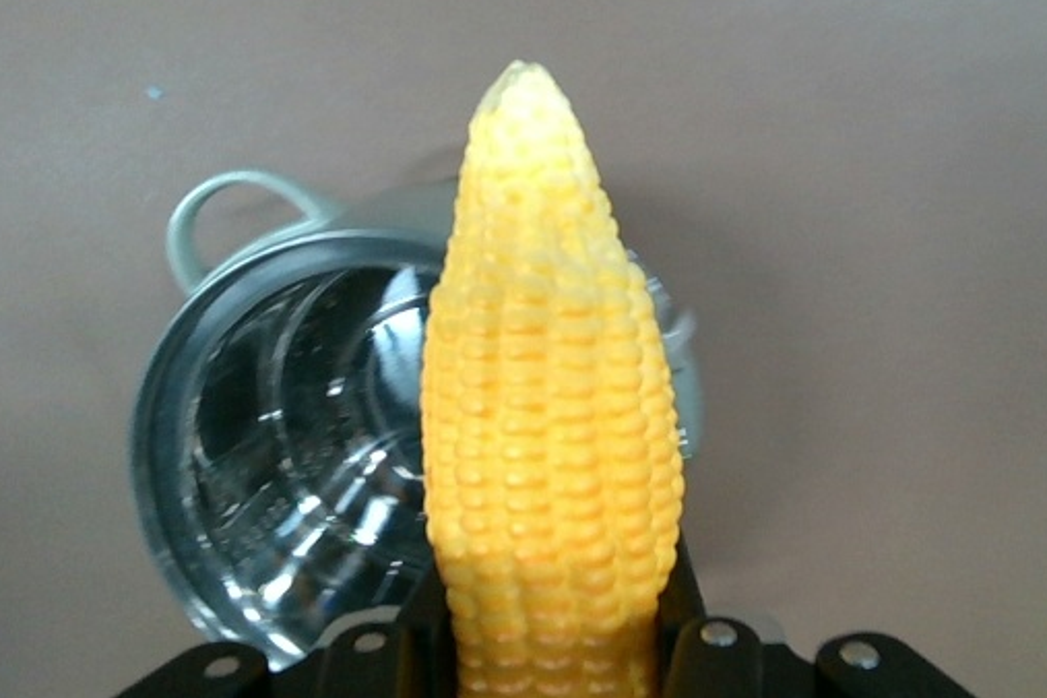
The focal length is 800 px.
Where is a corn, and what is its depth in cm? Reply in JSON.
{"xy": [552, 457], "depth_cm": 11.9}
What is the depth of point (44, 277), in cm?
48.3
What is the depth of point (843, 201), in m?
0.43
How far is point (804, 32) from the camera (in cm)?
41.0
